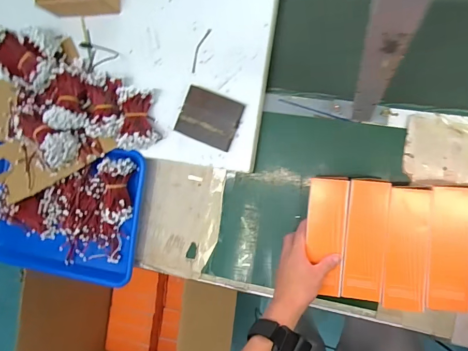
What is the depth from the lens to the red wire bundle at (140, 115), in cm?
58.1
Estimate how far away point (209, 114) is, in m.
0.565
